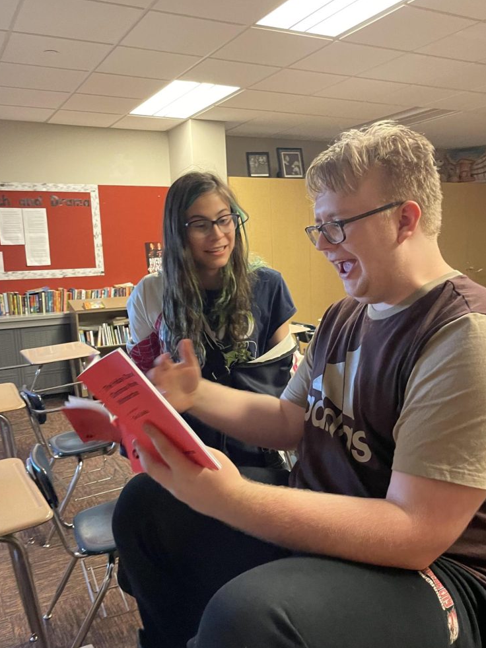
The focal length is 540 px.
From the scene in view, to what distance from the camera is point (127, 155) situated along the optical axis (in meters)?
5.91

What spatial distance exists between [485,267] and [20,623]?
7832 mm

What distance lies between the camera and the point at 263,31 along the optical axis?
347 centimetres

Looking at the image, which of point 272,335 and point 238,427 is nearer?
point 238,427

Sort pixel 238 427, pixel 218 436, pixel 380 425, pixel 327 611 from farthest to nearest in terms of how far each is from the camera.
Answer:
1. pixel 218 436
2. pixel 238 427
3. pixel 380 425
4. pixel 327 611

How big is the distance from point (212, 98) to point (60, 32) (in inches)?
72.9

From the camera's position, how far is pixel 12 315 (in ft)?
17.6

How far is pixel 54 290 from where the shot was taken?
5.59 metres

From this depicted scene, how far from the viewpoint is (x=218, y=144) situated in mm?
5904

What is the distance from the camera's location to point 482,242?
7.94 m

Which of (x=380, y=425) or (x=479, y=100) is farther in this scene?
(x=479, y=100)

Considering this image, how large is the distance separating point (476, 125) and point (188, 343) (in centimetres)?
657

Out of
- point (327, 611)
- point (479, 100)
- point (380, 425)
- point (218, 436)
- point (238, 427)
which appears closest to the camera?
point (327, 611)

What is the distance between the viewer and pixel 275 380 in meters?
1.75

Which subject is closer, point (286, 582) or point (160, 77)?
point (286, 582)

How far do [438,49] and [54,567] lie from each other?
4.11 meters

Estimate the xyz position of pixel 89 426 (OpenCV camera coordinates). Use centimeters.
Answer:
(-34, 23, 117)

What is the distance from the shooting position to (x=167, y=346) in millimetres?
1797

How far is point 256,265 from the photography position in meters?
1.94

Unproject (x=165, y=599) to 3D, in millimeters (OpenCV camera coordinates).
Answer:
(-157, 558, 1060)

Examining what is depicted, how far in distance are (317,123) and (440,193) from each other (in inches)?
215

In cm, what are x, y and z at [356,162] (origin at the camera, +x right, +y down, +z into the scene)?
(20, -29, 97)

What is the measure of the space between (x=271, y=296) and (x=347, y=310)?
0.69 metres
